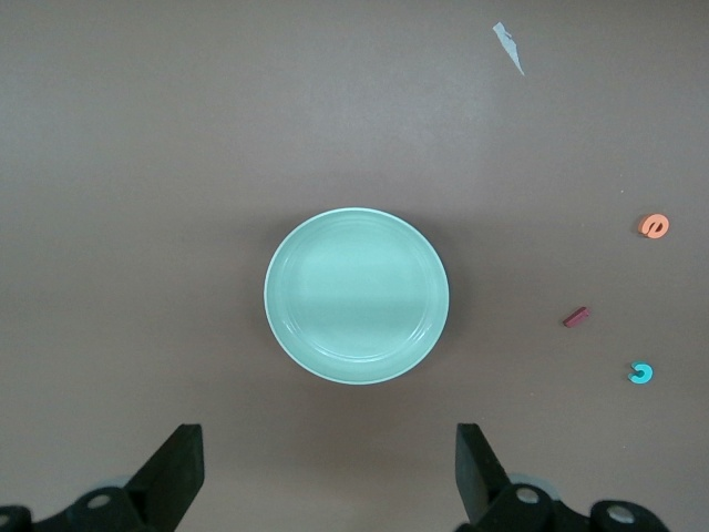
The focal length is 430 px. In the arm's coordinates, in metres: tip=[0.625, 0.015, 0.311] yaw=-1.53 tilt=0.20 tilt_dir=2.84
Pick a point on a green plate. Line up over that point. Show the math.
Green plate: pixel (356, 293)
Where the gripper would land: (367, 249)
Gap right in the picture ≈ -0.012 m
Gap up in the picture ≈ -0.050 m
Picture right, in the arm's axes = (cos(yaw), sin(yaw)) = (cos(-1.53), sin(-1.53)) = (0.041, -0.999)
Picture up, in the arm's axes = (-sin(yaw), cos(yaw)) = (0.999, 0.041)
Move = gap right × picture right + gap up × picture up = -0.012 × (0.041, -0.999) + (-0.050) × (0.999, 0.041) = (-0.050, 0.010) m
Goal = tip + move = (0.625, 0.015) + (-0.050, 0.010) = (0.575, 0.025) m
Length of the move = √((-0.050)² + 0.010²) = 0.051 m
Lined up before moving (within 0.02 m)? 0.051 ≥ 0.02, so no
